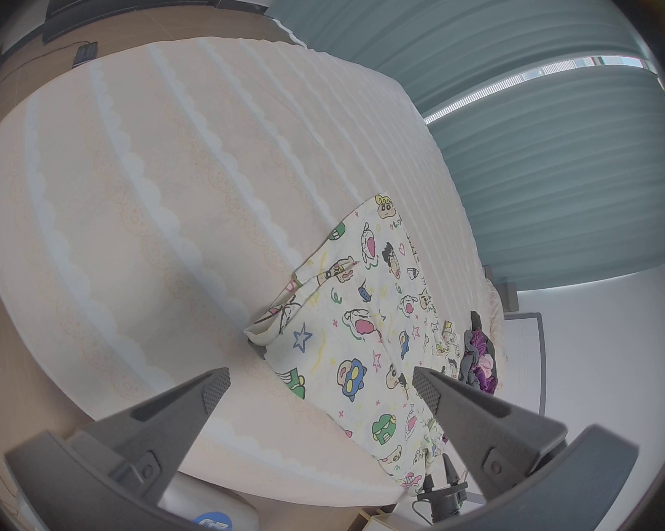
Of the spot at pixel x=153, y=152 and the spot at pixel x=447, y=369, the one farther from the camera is the spot at pixel x=447, y=369.
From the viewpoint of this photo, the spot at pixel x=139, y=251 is 10.0 centimetres away.
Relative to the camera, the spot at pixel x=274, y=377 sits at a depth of 14.9 centimetres.
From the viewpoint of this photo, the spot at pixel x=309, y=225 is 21.3 centimetres away.
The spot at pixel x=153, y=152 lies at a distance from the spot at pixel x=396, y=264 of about 33.6 centimetres.
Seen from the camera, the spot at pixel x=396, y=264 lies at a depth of 31.7 centimetres.
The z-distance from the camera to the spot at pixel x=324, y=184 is 24.3 centimetres.
